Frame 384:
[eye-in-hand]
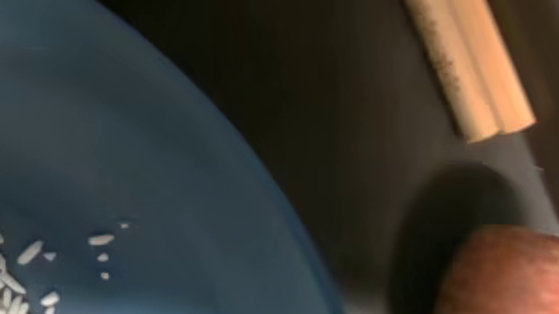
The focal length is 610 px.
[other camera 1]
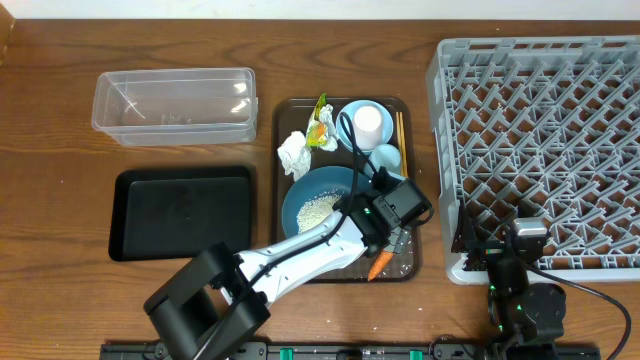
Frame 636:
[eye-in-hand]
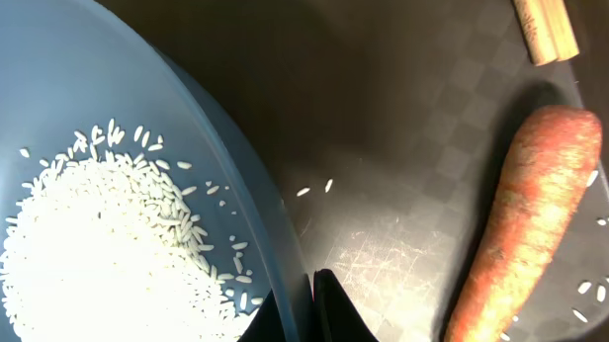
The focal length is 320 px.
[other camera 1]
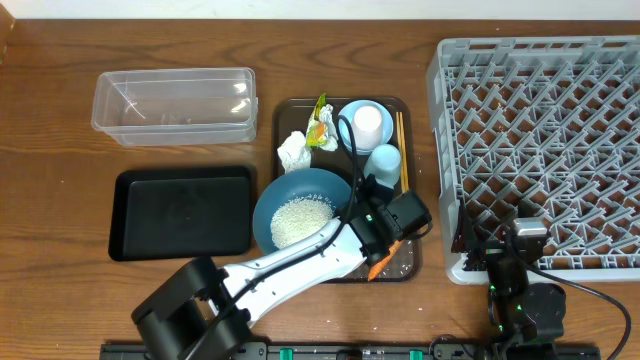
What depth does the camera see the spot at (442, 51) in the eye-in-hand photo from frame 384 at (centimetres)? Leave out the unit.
13.6
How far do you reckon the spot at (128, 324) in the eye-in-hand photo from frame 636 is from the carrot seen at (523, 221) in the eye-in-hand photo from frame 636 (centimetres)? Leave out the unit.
16.2
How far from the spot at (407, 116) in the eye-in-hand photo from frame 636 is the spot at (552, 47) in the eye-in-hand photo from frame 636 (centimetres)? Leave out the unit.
5.9
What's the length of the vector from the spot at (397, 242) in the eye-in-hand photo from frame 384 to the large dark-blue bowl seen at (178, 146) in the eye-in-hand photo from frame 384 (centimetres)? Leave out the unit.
6.4
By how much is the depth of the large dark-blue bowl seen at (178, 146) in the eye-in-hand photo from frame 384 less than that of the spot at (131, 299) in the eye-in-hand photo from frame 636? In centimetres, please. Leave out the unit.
3.3
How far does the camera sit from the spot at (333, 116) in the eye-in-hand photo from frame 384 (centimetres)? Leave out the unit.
13.9
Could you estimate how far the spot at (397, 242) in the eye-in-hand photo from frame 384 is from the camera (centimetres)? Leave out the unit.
14.0
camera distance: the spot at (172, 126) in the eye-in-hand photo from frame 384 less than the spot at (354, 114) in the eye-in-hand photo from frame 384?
yep
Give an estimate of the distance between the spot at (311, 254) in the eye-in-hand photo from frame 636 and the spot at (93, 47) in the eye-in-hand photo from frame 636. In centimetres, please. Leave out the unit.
12.4
